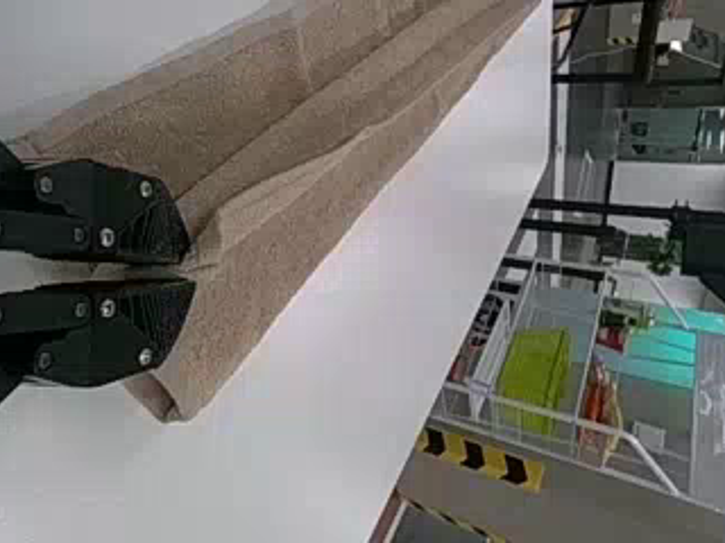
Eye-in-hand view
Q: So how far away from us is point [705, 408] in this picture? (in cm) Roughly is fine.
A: about 170 centimeters
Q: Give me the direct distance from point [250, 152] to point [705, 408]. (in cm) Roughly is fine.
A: about 196 centimeters
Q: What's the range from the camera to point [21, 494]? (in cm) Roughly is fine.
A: about 22 centimeters
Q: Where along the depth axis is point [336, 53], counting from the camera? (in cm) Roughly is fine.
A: about 37 centimeters
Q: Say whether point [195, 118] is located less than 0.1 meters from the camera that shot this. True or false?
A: false
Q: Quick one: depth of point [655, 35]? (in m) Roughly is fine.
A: about 1.70 meters
